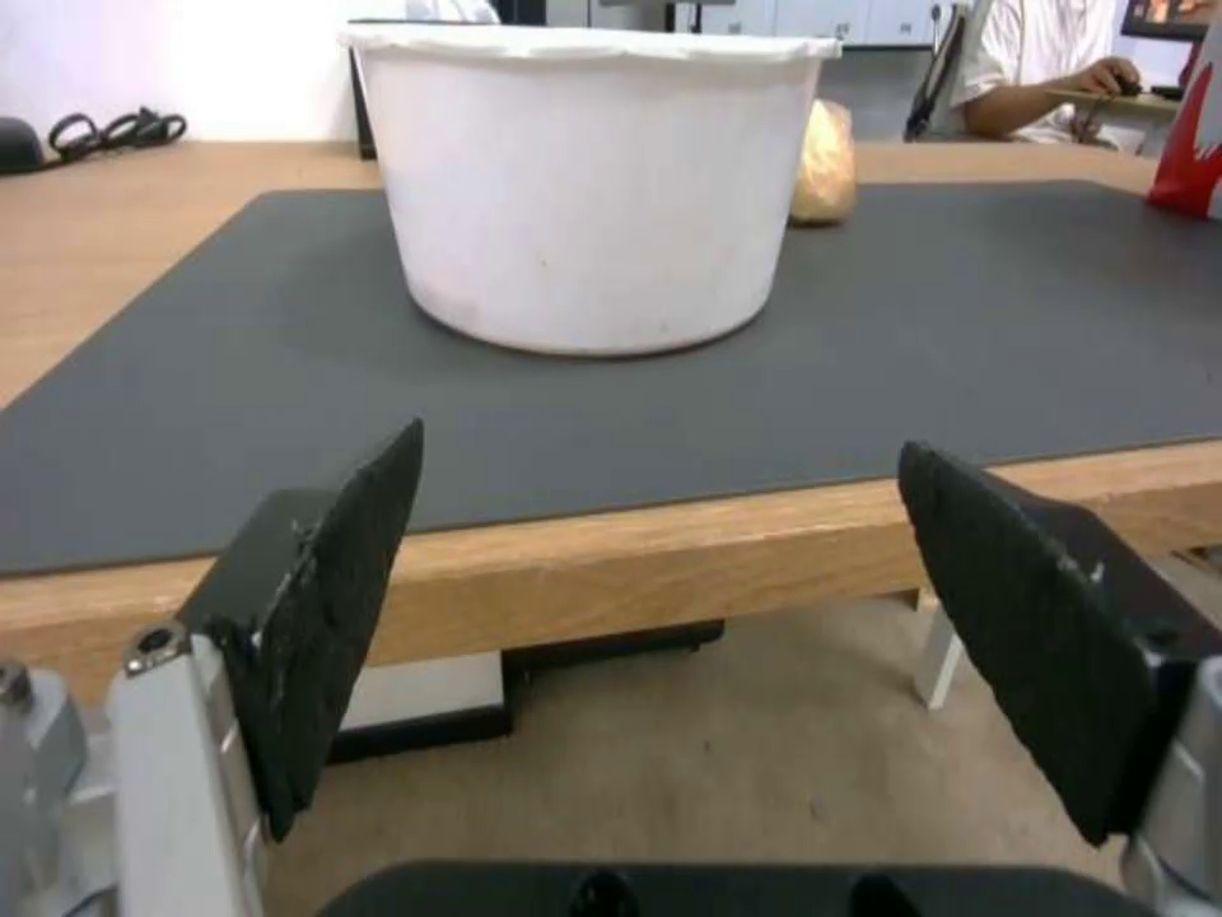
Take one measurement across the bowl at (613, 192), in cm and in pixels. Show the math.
Physical size ≈ 18.9 cm
Opposite edges: (383, 187), (792, 197)
Size in pixels = √((792 - 383)² + (197 - 187)²) = 409 px
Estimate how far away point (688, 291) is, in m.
0.277
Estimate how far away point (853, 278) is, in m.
0.390
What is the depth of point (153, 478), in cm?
19.9
